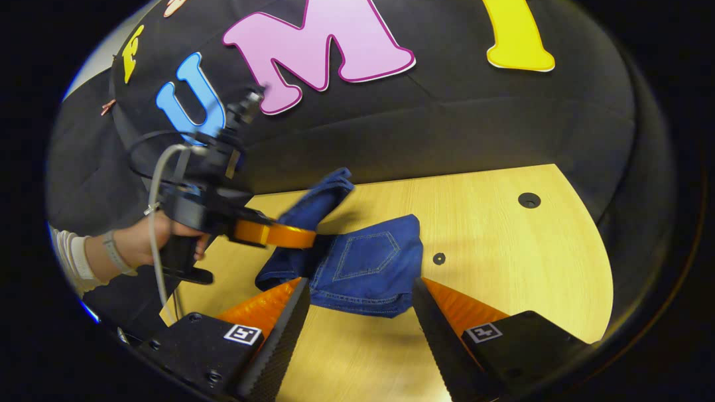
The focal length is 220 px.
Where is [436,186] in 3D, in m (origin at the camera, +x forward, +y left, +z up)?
(0.506, -0.198, 0.039)

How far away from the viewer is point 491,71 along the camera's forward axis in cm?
26.9

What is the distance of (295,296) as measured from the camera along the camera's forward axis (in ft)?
0.38

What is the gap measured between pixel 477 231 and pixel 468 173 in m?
0.21

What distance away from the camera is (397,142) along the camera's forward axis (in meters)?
0.48

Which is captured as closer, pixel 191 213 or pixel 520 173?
pixel 191 213

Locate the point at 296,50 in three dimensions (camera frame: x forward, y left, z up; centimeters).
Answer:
(31.0, 12.0, 34.2)

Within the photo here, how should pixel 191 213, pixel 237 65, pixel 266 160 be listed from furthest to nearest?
pixel 266 160, pixel 237 65, pixel 191 213

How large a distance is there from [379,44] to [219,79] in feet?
1.33

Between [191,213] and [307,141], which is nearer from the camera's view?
[191,213]

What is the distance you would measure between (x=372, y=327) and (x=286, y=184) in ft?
1.94

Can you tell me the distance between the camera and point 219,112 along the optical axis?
18.02 inches

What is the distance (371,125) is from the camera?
44.6 centimetres

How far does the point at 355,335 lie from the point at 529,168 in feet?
1.87

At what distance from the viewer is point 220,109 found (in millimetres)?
447

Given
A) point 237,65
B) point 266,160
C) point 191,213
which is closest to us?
point 191,213

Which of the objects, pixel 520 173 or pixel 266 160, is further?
pixel 266 160

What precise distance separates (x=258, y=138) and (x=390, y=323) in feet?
1.95

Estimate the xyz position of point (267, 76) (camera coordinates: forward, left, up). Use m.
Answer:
(0.367, 0.200, 0.314)

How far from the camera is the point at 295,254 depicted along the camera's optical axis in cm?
38.3

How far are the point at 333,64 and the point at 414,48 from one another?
16.2cm

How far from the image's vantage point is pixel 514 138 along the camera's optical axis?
1.204 ft

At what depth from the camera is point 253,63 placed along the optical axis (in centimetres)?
33.7
